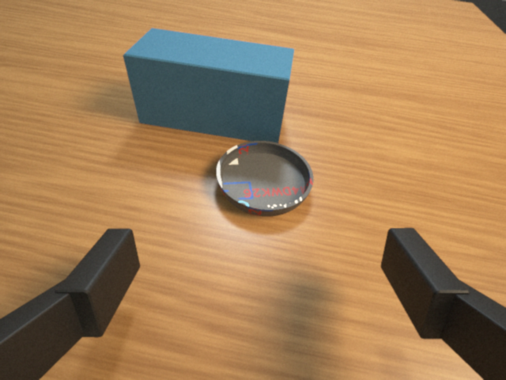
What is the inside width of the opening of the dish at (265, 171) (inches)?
2 in

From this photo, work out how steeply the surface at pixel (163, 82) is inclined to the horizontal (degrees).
90°

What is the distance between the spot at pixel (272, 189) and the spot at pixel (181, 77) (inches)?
3 in

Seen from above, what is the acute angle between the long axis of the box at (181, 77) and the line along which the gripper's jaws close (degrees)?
8°

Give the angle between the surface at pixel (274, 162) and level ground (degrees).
0°

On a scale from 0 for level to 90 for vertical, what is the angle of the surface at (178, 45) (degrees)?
0°

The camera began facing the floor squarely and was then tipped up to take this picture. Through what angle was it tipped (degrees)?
42°

